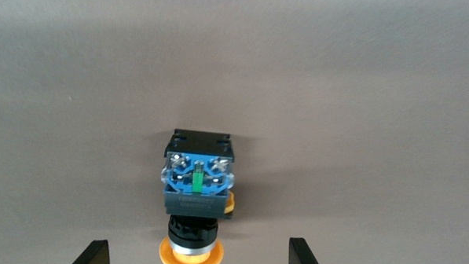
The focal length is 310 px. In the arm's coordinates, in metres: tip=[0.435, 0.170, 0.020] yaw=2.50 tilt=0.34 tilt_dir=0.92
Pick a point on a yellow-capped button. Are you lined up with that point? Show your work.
Yellow-capped button: pixel (192, 257)
Spot straight below the gripper: (201, 238)
Error right in the picture ~ -0.006 m
Error up in the picture ~ -0.014 m
Picture right, in the arm's axes = (cos(yaw), sin(yaw)) = (cos(2.50), sin(2.50)) = (-0.801, 0.598)
Picture up, in the arm's axes = (-sin(yaw), cos(yaw)) = (-0.598, -0.801)
Move = error right * picture right + error up * picture up = -0.006 * (-0.801, 0.598) + (-0.014) * (-0.598, -0.801) = (0.013, 0.008) m
Target = tip + move = (0.435, 0.170) + (0.013, 0.008) = (0.448, 0.178) m
Length of the move = sqrt(0.013**2 + 0.008**2) = 0.015 m
Lined up (within 0.02 m)? 0.015 < 0.02, so yes
